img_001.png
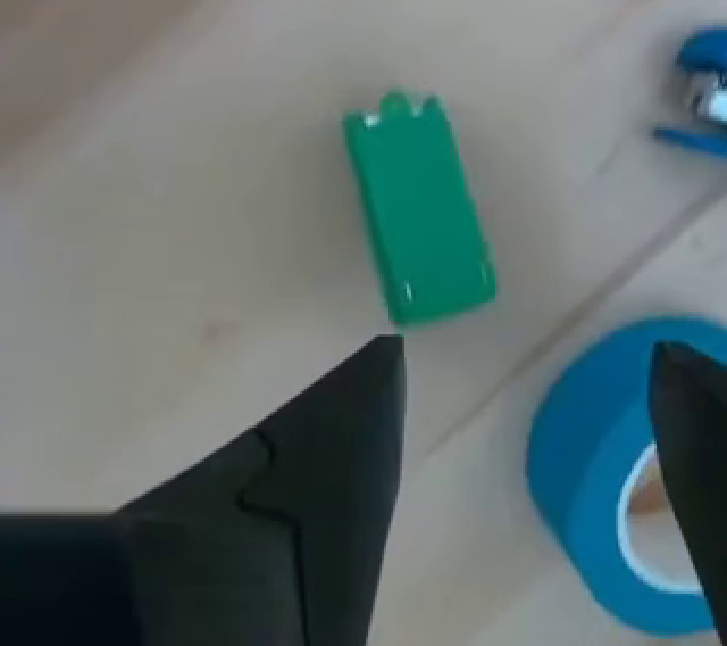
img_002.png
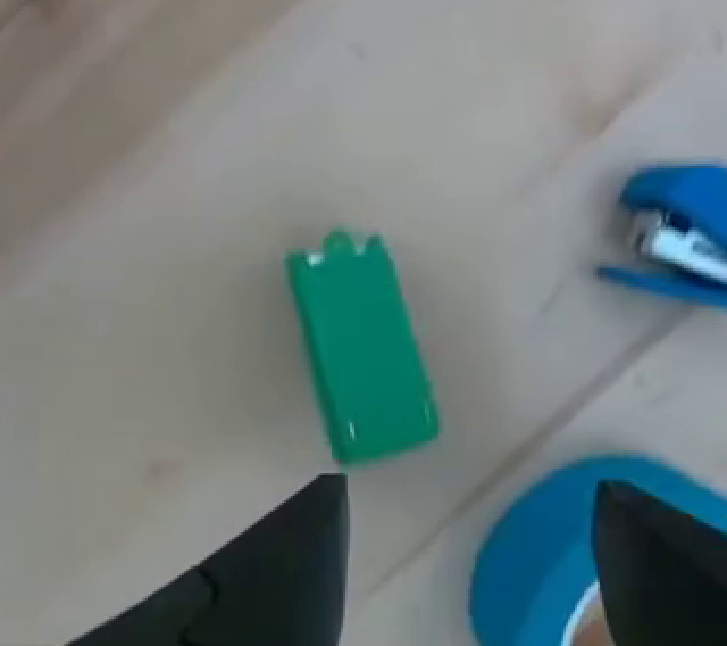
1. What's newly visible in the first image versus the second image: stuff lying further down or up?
Down.
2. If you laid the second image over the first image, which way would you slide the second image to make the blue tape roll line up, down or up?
Up.
